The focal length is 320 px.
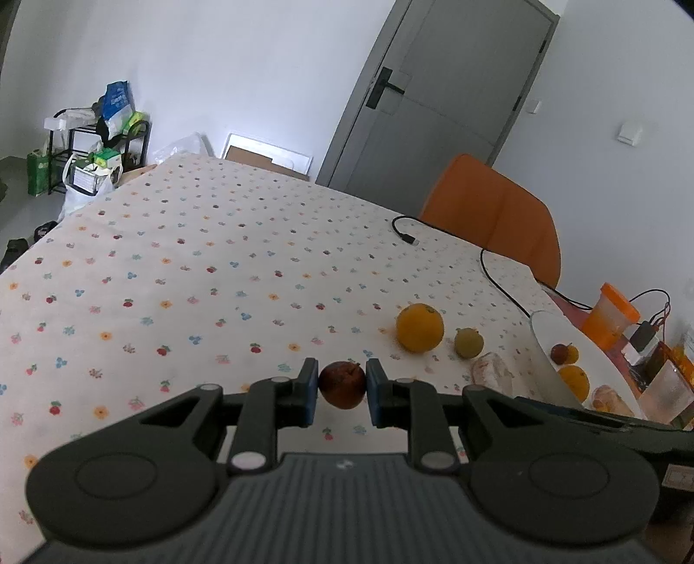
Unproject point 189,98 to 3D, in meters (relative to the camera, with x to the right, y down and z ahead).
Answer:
(-0.815, -1.003, 1.326)

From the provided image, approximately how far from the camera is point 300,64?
1304 mm

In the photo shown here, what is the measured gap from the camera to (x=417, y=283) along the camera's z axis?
0.352m

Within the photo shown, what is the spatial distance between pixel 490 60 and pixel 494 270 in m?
1.548

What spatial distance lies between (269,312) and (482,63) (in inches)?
72.08

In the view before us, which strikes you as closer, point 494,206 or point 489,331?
point 489,331

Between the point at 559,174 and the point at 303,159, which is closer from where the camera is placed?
the point at 559,174

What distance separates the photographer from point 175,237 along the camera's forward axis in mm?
249

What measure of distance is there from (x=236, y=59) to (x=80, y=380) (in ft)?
5.560

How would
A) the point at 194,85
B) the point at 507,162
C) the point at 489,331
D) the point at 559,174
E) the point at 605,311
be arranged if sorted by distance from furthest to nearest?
the point at 507,162
the point at 194,85
the point at 559,174
the point at 605,311
the point at 489,331

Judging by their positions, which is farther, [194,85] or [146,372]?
[194,85]

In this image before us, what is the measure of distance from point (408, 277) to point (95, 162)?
5.185 feet

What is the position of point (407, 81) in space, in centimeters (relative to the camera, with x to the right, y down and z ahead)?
(31.4, -106.5, 137.9)

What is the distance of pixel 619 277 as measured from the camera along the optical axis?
0.797 m

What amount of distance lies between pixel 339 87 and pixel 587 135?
3.952 feet

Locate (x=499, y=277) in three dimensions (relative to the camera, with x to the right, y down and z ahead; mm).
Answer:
(258, -21, 497)

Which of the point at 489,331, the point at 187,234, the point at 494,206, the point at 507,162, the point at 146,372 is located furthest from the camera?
the point at 507,162

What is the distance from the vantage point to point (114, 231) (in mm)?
219

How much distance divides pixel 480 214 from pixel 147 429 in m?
0.825

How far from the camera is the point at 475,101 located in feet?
4.726

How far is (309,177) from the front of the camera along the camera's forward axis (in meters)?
1.657

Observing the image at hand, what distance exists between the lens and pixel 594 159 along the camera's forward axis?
946 mm

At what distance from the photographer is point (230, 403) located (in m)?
0.091
